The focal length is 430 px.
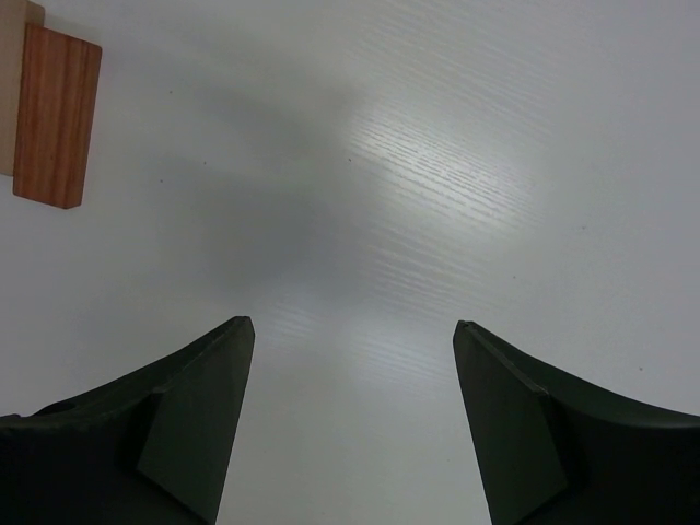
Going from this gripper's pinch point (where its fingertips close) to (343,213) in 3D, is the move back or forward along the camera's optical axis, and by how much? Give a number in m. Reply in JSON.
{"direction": "forward", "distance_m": 0.111}

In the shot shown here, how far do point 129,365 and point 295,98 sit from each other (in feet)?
0.66

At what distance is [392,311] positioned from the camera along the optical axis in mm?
280

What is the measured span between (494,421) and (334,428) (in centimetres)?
21.7

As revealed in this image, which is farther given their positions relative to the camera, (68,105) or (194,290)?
(194,290)

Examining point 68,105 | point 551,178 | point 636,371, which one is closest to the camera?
point 68,105

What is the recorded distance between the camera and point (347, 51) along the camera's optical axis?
9.19 inches

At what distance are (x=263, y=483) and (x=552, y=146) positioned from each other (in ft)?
0.99

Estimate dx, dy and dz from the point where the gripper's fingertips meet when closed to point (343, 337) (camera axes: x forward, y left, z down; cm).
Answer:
(13.5, 0.6, 2.4)

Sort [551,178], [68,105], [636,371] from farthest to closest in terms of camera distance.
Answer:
1. [636,371]
2. [551,178]
3. [68,105]

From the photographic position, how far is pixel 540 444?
3.17 inches

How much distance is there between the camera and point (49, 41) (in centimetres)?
21.1

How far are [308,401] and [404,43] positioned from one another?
232mm

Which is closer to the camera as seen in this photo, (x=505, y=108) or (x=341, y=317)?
(x=505, y=108)

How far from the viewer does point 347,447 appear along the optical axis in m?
0.31

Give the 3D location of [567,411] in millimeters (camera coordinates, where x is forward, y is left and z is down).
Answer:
(71, -35, 24)

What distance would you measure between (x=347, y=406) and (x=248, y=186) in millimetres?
162

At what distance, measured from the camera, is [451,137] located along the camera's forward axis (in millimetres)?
250

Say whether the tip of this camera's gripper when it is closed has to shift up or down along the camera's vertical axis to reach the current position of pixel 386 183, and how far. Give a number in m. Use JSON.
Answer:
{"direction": "up", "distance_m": 0.072}

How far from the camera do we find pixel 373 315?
280 mm

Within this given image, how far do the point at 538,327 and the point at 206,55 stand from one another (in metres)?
0.26

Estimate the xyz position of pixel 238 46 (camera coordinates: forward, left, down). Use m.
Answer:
(0.230, 0.064, -0.119)

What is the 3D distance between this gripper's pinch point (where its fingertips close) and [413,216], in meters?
0.13

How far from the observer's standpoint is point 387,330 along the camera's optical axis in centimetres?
28.4

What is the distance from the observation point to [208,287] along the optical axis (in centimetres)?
26.8

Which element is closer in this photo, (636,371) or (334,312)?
(334,312)

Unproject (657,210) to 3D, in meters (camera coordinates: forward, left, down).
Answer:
(0.270, -0.191, -0.036)
